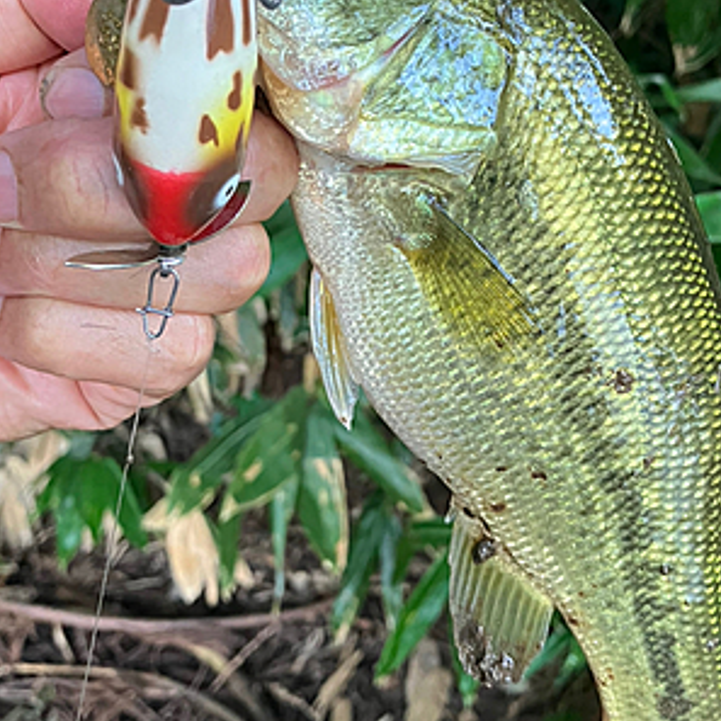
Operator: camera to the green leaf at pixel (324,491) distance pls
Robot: Approx. 44.0 centimeters.
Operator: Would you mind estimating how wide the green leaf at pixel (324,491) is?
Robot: Approx. 1.7 centimeters.
